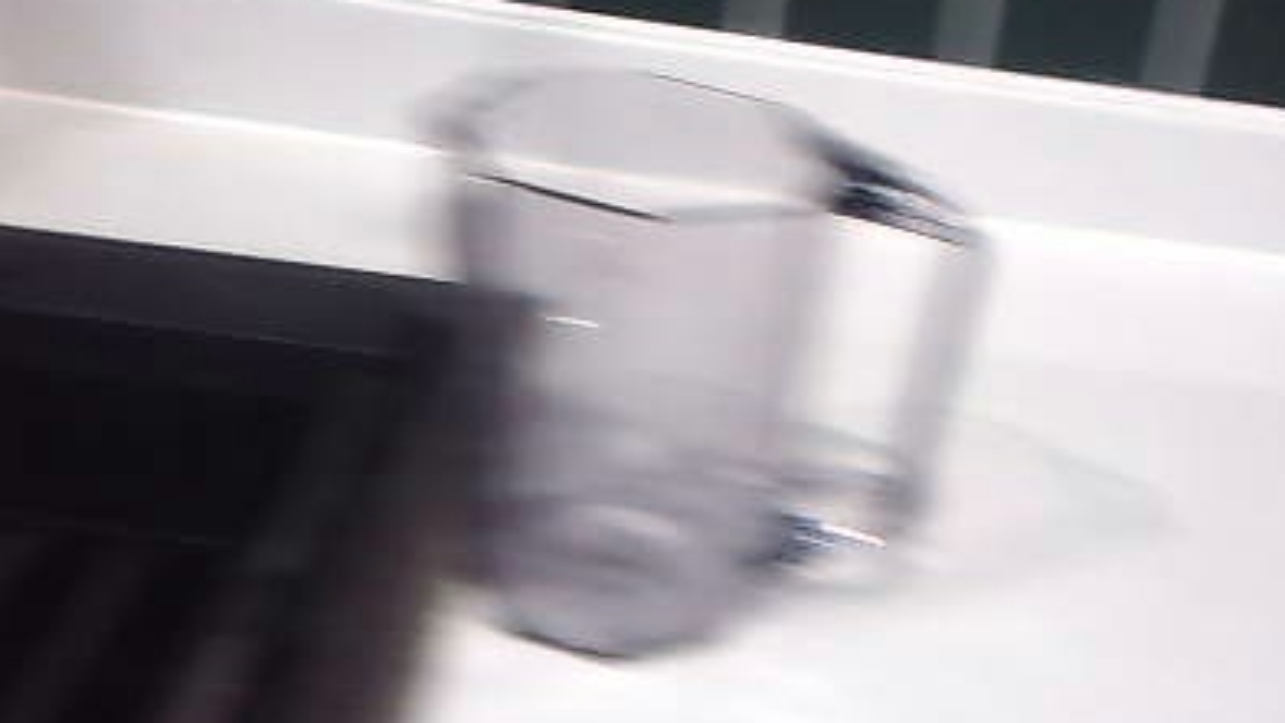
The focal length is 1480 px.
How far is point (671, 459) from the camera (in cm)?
29.1
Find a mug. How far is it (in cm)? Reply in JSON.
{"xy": [685, 358], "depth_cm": 27.7}
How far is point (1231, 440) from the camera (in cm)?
42.7
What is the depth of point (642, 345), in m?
0.276
